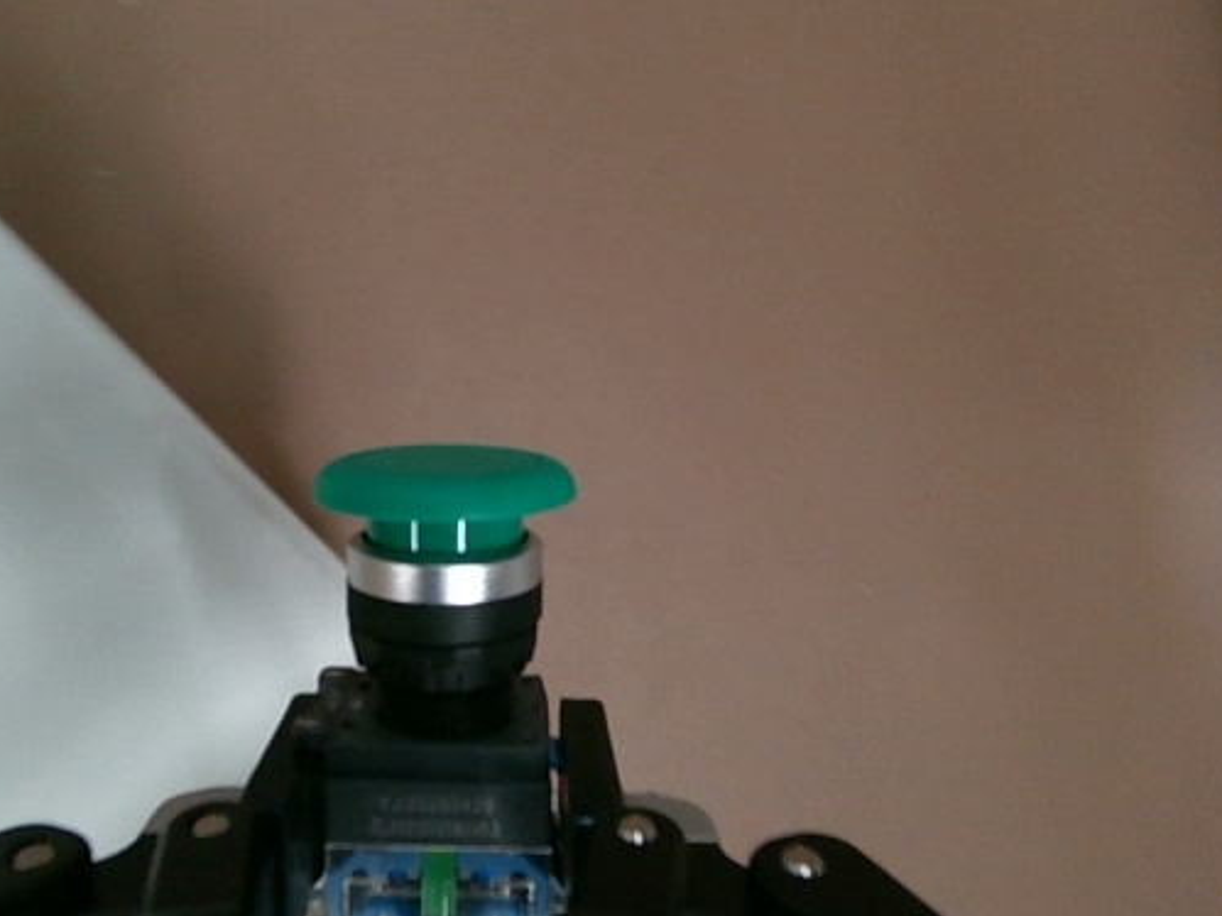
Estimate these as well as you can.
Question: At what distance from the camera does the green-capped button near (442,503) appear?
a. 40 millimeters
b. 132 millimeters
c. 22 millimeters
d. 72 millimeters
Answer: b

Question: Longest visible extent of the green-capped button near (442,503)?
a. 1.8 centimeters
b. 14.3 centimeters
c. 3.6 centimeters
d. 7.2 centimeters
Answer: c

